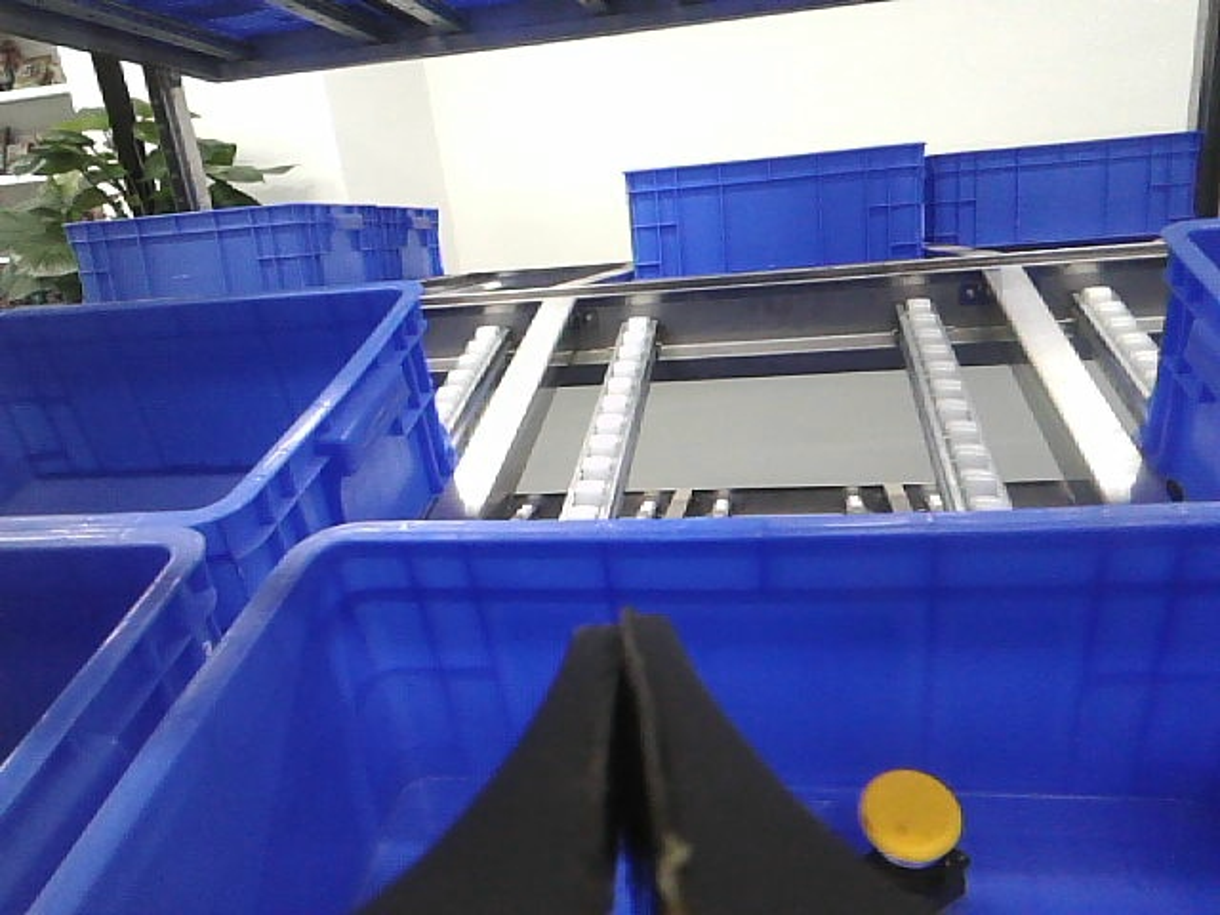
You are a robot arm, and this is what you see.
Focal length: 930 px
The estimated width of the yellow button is 1.4 in.
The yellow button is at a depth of 14.1 in.
